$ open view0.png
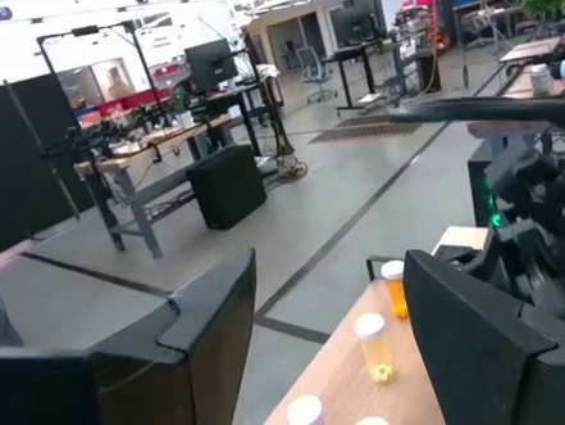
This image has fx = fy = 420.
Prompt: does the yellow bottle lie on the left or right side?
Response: Right

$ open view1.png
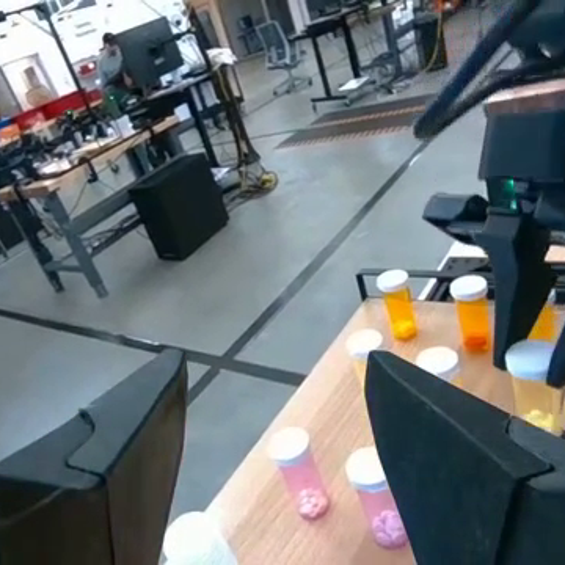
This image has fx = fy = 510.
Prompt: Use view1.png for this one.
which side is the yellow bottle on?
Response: Right

